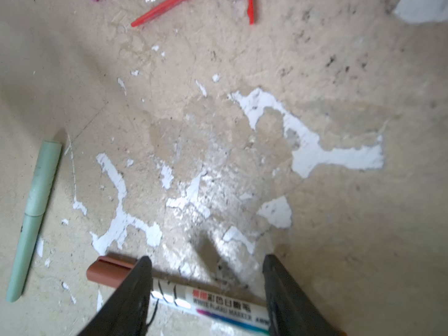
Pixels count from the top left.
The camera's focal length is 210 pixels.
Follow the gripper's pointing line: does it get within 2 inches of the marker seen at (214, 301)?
yes
